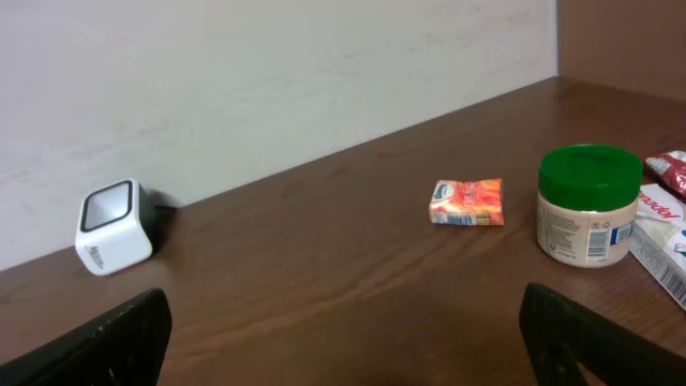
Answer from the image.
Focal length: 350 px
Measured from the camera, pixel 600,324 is 71 mm away.
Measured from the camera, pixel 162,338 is 90 mm away.
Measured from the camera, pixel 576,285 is 275 mm away.
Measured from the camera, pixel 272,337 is 314 mm away.
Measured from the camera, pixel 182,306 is 384 mm away.
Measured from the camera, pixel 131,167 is 554 mm away.
